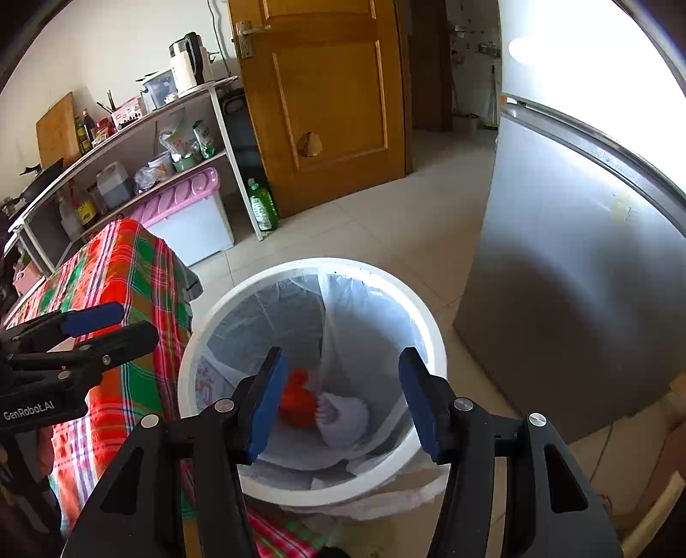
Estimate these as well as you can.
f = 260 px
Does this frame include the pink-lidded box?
Yes.

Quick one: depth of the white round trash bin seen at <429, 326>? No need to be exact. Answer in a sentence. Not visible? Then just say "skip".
Measured from the camera, the white round trash bin seen at <429, 326> is 22 centimeters away.

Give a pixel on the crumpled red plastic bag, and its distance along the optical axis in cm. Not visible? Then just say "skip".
<296, 397>, 31 centimeters

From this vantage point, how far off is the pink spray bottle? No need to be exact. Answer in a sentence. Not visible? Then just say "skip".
skip

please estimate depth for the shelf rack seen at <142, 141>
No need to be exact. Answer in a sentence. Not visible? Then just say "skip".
The shelf rack seen at <142, 141> has a depth from the camera of 90 centimeters.

